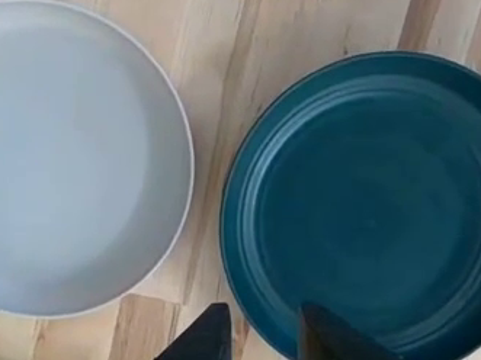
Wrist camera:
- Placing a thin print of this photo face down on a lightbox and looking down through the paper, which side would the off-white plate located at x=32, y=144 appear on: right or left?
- Right
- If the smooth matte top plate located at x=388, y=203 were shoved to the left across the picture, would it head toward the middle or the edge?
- The middle
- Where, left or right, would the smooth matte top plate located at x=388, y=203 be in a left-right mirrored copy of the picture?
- Left
